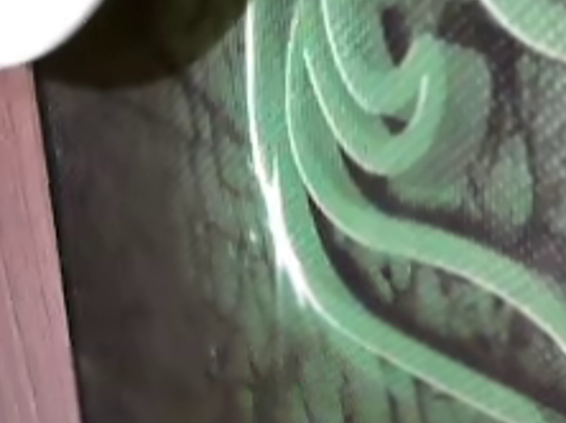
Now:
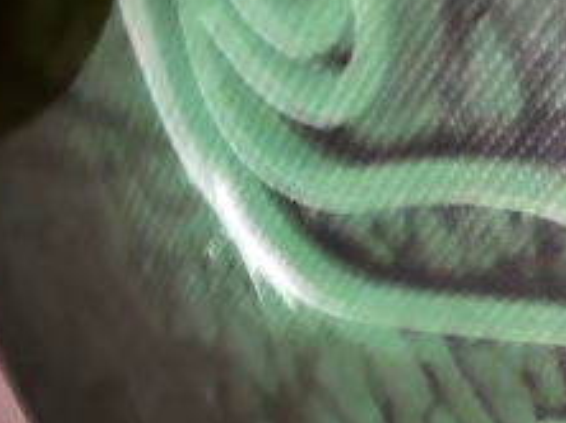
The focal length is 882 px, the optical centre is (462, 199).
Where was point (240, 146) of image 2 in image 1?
[302, 163]
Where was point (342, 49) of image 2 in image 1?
[402, 117]
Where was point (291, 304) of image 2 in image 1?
[301, 303]
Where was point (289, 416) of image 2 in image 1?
[269, 394]
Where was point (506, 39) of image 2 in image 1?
[533, 157]
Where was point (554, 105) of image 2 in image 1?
[556, 224]
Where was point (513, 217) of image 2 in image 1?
[497, 302]
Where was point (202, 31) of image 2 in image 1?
[301, 64]
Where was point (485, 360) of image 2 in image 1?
[441, 412]
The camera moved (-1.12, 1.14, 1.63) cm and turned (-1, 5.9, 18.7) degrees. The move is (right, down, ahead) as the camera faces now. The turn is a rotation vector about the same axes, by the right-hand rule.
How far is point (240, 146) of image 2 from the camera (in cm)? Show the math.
In image 1: (302, 163)
Lens distortion: small
Without the rotation = (302, 163) rotated by (1, -5.9, -18.7) degrees = (202, 216)
Parallax in y = 216 - 146 = 70 px
Pixels from centre = 216 - 199 = 17 px
Depth = (focal length * move down - pixels from centre * move ahead) / parallax = (882 * 1.14 - 17 * 1.63) / 70 = (1005.48 - 27.71) / 70 = 977.77 / 70 = 14.0 cm
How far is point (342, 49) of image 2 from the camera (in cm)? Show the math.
In image 1: (402, 117)
Lens distortion: small
Without the rotation = (402, 117) rotated by (1, -5.9, -18.7) degrees = (285, 139)
Parallax in y = 139 - 49 = 90 px
Pixels from centre = 139 - 199 = -60 px
Depth = (focal length * move down - pixels from centre * move ahead) / parallax = (882 * 1.14 - (-60) * 1.63) / 90 = (1005.48 - (-97.8)) / 90 = 1103.28 / 90 = 12.3 cm
